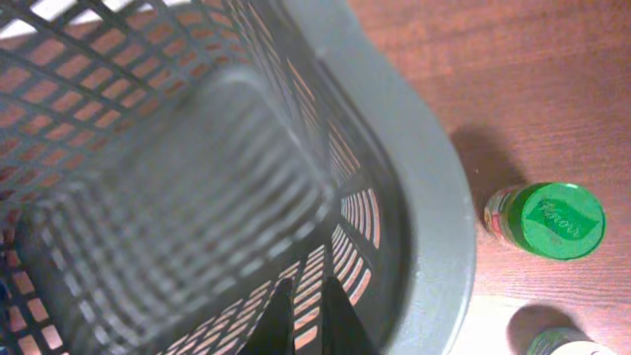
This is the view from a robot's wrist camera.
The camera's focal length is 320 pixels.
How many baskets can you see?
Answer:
I can see one basket.
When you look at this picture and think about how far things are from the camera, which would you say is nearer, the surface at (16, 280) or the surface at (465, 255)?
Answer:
the surface at (465, 255)
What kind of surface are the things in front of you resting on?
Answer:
They are resting on a brown, wooden-looking surface.
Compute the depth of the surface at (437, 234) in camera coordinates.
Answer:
roughly 9.2 cm
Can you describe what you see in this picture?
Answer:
I see a grey plastic basket with slatted sides, seen from above, next to small containers with green lids on a brown wooden surface, with the dark tips of my gripper at the bottom edge.
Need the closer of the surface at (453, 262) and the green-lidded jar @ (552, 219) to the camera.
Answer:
the surface at (453, 262)
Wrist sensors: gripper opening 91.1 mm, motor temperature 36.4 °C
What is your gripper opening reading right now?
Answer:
My gripper opening reads 91.1 mm.
